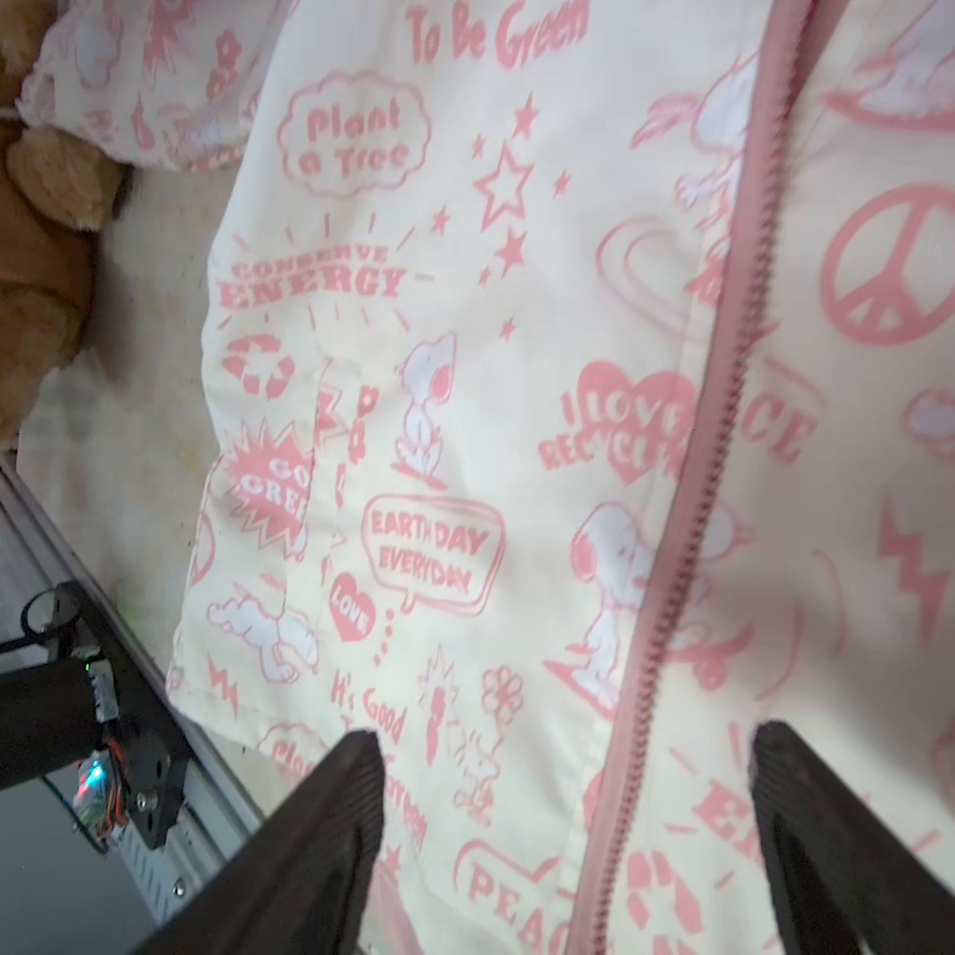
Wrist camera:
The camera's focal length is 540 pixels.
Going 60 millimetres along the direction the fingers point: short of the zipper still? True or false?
true
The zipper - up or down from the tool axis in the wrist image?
up
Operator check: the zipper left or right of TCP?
right
